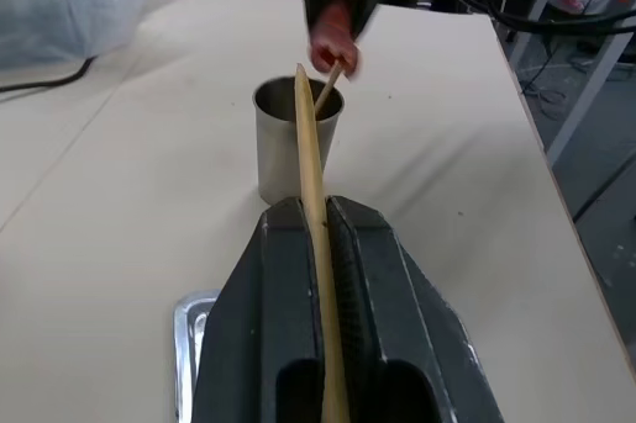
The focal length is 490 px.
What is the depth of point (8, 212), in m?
0.345
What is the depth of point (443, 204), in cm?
37.2
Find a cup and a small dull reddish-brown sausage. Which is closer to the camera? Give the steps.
Cup: pixel (273, 99), depth: about 34.5 cm
Small dull reddish-brown sausage: pixel (334, 45), depth: about 18.6 cm
Comparison: 18.6 < 34.5
Closer: small dull reddish-brown sausage
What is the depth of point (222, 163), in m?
0.400
